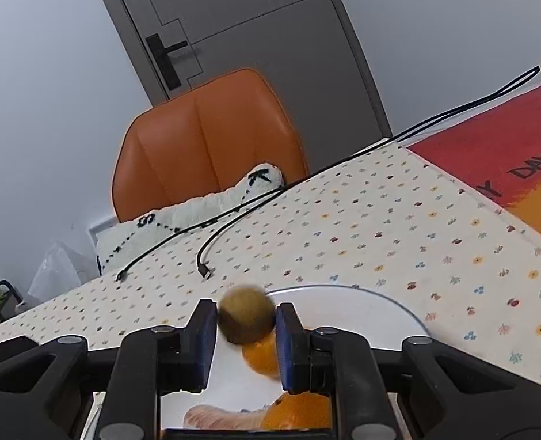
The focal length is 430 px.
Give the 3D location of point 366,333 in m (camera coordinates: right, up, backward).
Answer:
(0.055, -0.065, -0.239)

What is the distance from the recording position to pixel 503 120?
0.479 m

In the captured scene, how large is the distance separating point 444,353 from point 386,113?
178.7 centimetres

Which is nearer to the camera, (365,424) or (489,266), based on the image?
(365,424)

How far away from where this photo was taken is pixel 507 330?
21.8 centimetres

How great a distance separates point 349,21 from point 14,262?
181.7 centimetres

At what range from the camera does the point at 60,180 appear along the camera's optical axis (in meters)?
1.657

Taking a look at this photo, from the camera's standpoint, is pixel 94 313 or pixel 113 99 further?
pixel 113 99

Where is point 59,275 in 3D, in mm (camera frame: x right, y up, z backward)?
(-823, -222, -1537)

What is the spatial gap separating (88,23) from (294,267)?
5.063ft

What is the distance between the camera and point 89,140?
5.341ft

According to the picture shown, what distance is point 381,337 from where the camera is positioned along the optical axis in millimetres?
227

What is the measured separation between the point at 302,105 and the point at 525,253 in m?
1.546

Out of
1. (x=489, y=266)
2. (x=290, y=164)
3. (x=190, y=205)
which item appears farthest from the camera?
(x=190, y=205)

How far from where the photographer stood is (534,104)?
0.478m

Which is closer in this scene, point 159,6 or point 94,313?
point 94,313

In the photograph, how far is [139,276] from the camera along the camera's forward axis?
51.4 cm

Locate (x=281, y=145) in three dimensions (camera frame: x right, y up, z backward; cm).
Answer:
(2.1, 14.3, -82.1)

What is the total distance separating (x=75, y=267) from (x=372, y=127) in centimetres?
136.9

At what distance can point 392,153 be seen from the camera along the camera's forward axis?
52.3cm

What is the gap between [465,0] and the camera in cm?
87.6

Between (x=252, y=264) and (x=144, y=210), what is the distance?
605mm

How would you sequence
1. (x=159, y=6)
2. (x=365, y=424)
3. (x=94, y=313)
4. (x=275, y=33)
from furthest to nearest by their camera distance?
1. (x=275, y=33)
2. (x=159, y=6)
3. (x=94, y=313)
4. (x=365, y=424)
